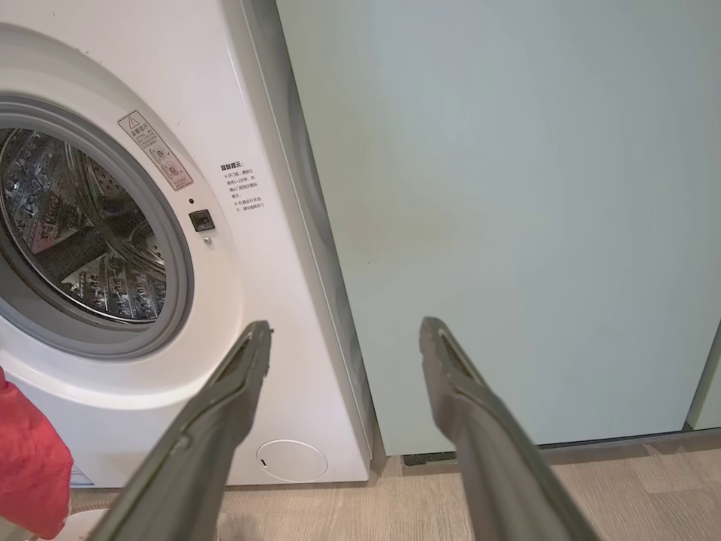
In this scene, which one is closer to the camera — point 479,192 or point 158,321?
point 479,192

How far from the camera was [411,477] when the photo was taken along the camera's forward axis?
0.599m

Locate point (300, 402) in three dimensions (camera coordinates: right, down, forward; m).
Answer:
(-0.080, 0.179, 0.491)

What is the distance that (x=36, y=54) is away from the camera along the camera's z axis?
306 mm

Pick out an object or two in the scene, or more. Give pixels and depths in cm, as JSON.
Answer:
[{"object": "pale teal cabinet", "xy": [500, 188], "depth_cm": 35.0}]

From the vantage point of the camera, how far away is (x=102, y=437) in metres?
0.562

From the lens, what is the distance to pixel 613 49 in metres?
0.295

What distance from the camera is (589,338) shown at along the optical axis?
433mm

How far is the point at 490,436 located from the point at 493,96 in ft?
1.029

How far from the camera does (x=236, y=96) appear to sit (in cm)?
30.8

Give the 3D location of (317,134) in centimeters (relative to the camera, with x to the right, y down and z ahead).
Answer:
(-3.9, -12.2, 32.7)

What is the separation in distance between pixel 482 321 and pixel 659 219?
0.645 feet

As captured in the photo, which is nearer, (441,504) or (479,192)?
(479,192)

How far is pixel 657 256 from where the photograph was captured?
382mm

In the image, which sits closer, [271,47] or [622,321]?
[271,47]

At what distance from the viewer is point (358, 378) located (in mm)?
498

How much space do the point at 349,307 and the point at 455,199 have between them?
6.82 inches

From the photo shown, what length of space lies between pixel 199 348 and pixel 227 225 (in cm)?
19.2
